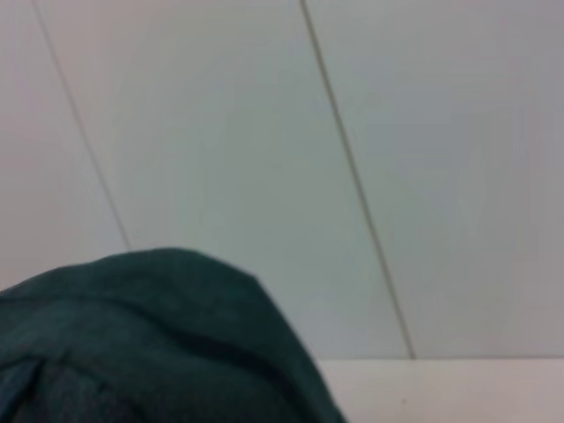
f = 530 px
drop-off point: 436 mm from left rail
Which is farther out, pixel x=388, y=73 or pixel x=309, y=329?

pixel x=309, y=329

What distance is pixel x=225, y=256 from the camera at, in cm?

57.5

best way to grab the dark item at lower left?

pinch a fold gently

How far is pixel x=225, y=256 located from the wall near x=221, y=132, in cm?

13.6

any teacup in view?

no, none visible

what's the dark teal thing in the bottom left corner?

some kind of fabric item

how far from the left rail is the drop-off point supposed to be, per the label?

436 mm

Given the wall near x=221, y=132 and pixel x=451, y=129, return the one closer to the camera.

pixel x=451, y=129

